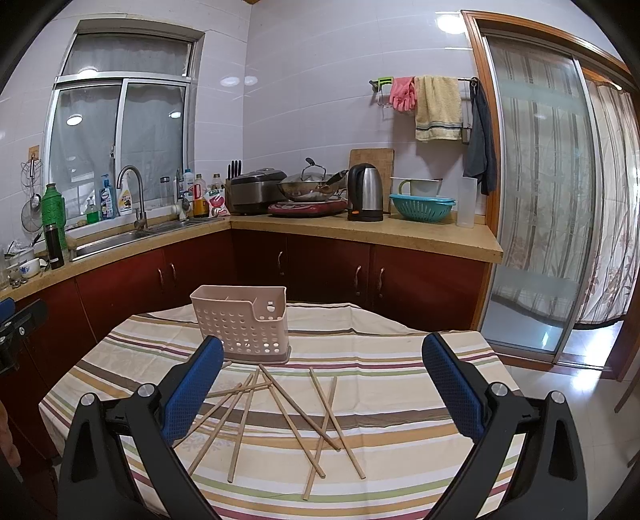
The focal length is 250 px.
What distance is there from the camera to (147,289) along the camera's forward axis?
0.802 m

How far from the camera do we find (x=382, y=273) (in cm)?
78.5

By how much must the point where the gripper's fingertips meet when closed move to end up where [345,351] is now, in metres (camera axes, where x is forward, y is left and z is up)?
(0.365, -0.050, -0.134)

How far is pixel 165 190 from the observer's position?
1.319m

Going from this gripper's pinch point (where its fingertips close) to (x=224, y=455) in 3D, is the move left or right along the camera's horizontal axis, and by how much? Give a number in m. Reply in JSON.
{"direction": "left", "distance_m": 0.139}

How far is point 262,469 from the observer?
24.4 centimetres

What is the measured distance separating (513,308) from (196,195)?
211.3cm

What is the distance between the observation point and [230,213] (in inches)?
53.35

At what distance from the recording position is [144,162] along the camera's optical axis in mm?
1199

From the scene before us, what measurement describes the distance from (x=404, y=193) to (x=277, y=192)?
0.659m

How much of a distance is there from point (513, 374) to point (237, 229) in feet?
6.064

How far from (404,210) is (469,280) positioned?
458 mm

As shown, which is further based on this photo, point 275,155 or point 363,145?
point 275,155

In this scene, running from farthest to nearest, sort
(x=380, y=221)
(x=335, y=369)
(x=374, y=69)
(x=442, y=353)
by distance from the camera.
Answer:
1. (x=374, y=69)
2. (x=380, y=221)
3. (x=335, y=369)
4. (x=442, y=353)

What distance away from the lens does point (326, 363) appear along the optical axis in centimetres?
46.5

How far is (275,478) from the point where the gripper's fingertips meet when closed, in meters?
0.265

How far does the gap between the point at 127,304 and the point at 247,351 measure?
26.23 inches

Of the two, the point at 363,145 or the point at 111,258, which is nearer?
the point at 111,258

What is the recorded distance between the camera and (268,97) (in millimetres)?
1448

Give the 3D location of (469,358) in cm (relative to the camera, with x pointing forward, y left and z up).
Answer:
(44.0, -32.2, -19.3)

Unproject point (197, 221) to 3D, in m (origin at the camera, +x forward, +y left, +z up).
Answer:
(1.178, 0.665, 0.264)

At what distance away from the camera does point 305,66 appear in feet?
3.996

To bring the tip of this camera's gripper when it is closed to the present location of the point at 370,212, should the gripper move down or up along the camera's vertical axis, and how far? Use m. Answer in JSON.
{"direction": "up", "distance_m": 0.262}

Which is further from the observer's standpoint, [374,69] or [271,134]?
[271,134]

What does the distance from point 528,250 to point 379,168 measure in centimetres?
102.8

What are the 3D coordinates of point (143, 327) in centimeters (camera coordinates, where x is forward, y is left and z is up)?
(55.0, 50.8, -16.4)

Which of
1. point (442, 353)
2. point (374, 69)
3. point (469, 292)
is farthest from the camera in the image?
point (374, 69)
